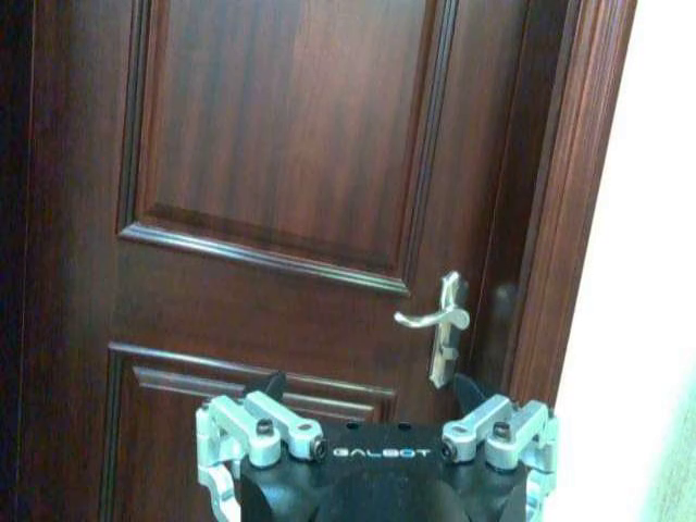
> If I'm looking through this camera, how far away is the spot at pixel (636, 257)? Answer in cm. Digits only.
49.0
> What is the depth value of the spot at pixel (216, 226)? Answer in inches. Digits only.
20.2
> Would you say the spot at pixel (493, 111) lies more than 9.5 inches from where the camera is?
Yes
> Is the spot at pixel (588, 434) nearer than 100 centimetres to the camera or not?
Yes
